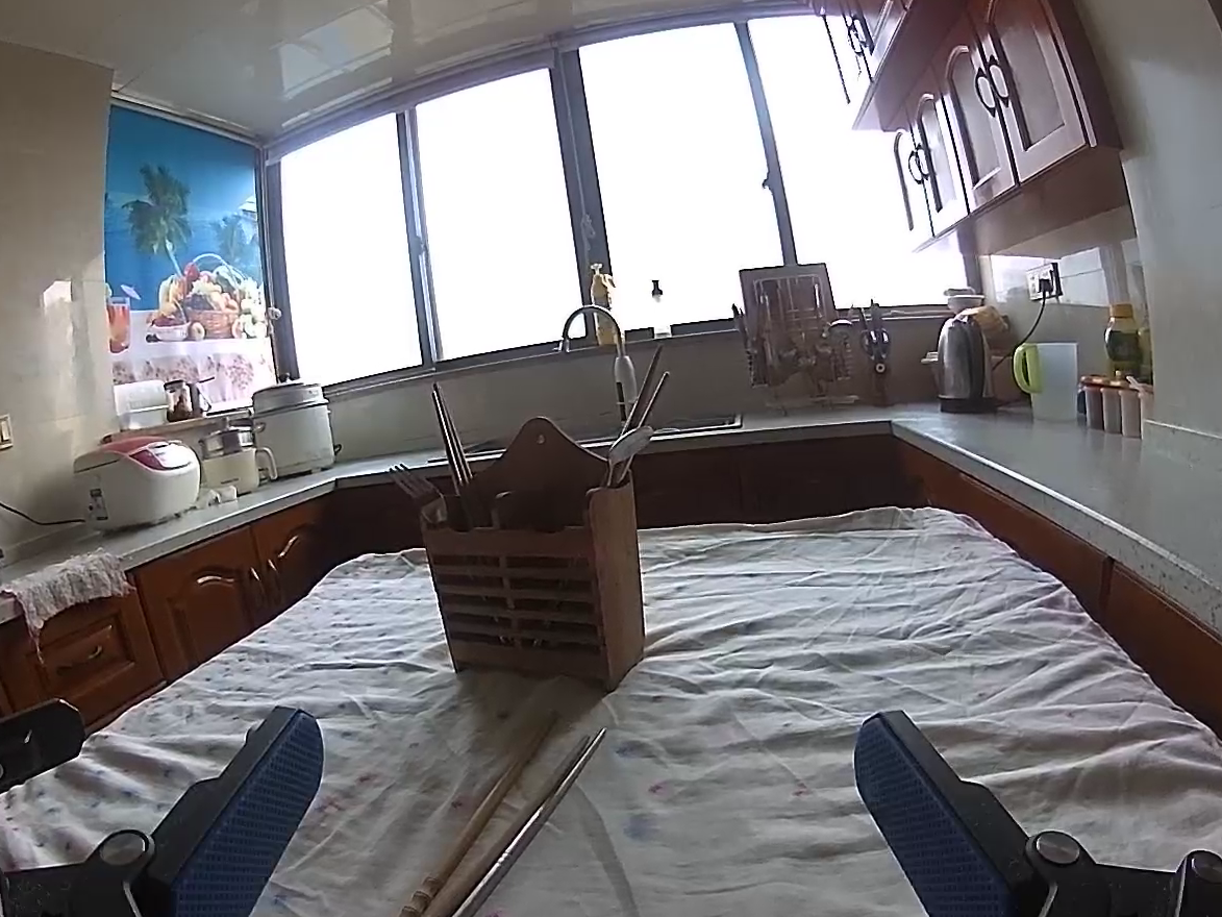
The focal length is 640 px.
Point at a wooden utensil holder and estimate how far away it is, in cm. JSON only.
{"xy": [550, 602], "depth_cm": 44.3}
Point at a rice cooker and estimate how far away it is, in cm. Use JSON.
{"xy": [133, 480], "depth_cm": 124.0}
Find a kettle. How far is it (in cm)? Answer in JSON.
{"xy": [962, 353], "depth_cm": 126.5}
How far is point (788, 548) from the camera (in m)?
0.671
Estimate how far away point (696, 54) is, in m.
1.836
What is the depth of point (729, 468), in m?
1.422
